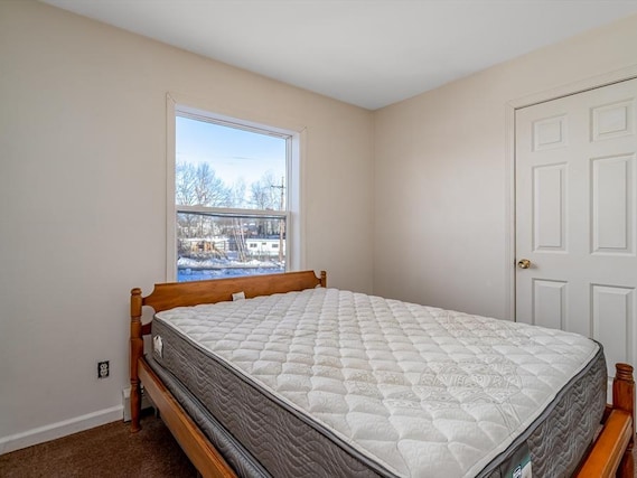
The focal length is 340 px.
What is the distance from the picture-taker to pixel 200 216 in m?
2.73

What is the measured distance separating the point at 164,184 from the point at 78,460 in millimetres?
1666

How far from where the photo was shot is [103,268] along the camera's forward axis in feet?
7.30

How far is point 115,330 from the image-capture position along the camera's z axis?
2273mm

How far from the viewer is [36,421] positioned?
2.02 m

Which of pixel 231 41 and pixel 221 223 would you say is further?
pixel 221 223

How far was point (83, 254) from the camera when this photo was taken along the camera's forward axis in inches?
85.0

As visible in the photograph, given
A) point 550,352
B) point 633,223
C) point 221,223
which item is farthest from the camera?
point 221,223

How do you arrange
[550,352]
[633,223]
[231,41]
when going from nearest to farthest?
1. [550,352]
2. [633,223]
3. [231,41]

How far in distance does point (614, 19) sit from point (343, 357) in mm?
2599

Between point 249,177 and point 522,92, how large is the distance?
2241 millimetres

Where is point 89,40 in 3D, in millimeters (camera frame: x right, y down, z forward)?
(-1410, -1220, 2180)

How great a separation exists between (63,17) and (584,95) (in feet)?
10.8

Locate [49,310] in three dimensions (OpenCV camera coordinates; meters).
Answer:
(-1.56, 0.42, 2.07)

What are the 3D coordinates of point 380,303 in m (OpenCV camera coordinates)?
(0.42, 0.44, 2.30)

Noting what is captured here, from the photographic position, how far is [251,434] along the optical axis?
110cm

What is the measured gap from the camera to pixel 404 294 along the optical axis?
3.38 metres

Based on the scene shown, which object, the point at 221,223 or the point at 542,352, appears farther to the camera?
the point at 221,223

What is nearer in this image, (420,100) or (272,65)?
(272,65)

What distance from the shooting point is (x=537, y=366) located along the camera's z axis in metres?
1.18

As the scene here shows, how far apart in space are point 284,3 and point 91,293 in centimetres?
210

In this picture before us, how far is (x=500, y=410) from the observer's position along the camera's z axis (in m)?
0.90

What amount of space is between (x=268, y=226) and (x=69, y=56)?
174 cm
